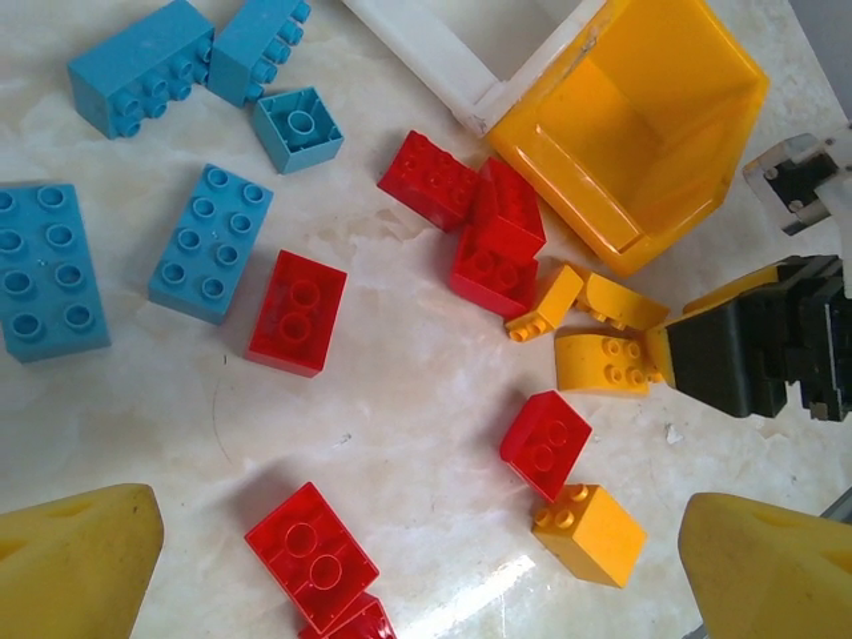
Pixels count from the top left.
### Trimming the picture strip by strip from its top, does the red brick at (313, 551) survive longer than the blue bricks?
yes

### Which way should the wrist camera pan, left or right, to push the blue bricks out of the image soonest?
right

### Of the right or left border of the picture, which does the blue bricks sit away from?
right

